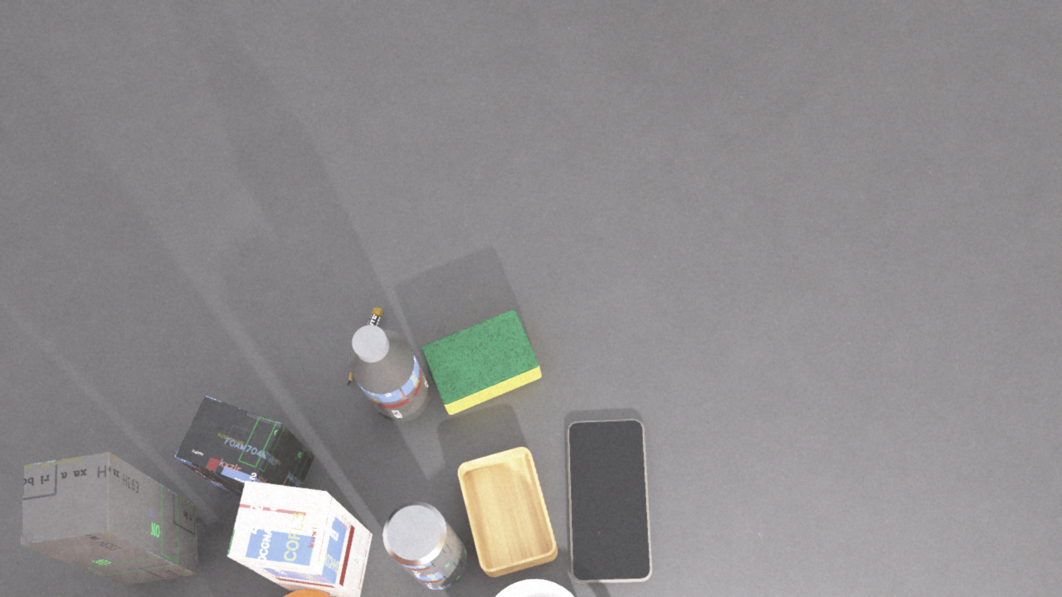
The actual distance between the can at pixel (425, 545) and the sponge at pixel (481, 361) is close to twenty-two centimetres.
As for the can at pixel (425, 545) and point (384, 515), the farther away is point (384, 515).
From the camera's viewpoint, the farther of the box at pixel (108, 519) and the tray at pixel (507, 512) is the tray.
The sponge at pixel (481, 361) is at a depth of one hundred eleven centimetres.
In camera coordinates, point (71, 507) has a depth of ninety-two centimetres.
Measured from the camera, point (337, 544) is ninety-eight centimetres away.
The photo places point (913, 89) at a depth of one hundred twenty-three centimetres.
